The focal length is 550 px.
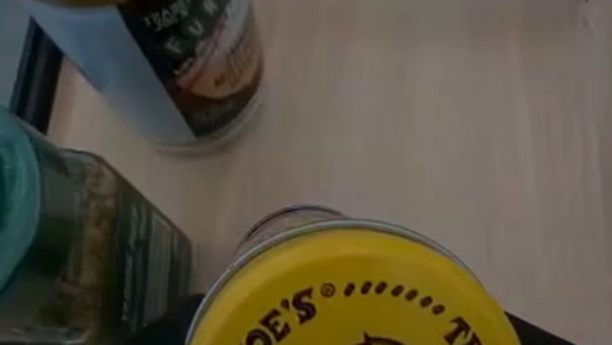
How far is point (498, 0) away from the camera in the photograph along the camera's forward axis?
0.209 m

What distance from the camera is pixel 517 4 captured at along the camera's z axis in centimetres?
20.8

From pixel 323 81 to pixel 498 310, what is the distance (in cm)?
14.2

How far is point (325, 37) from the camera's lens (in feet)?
0.683

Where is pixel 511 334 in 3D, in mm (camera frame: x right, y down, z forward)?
(27, 21, 70)

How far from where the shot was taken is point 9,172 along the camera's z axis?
0.090 m

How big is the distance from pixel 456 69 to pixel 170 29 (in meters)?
0.105

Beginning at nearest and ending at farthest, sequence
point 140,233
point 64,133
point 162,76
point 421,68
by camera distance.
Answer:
point 140,233
point 162,76
point 421,68
point 64,133

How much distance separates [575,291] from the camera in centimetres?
17.0

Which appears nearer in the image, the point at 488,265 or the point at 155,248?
the point at 155,248

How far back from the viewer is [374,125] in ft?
0.638

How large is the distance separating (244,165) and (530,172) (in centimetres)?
9.7

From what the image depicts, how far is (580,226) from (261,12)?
5.39 inches

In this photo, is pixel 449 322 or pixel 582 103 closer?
pixel 449 322

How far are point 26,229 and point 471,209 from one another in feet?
0.452

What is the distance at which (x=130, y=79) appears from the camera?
156 mm

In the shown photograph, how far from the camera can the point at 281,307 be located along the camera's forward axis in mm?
66

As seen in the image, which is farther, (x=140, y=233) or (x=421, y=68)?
(x=421, y=68)

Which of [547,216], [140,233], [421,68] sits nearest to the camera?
[140,233]

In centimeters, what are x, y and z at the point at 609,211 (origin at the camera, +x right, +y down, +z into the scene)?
(18.1, 2.3, 32.7)

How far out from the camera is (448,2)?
210 mm

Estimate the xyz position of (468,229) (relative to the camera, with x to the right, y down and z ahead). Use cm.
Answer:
(5.3, 1.9, 17.9)

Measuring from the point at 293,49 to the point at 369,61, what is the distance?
0.093 ft
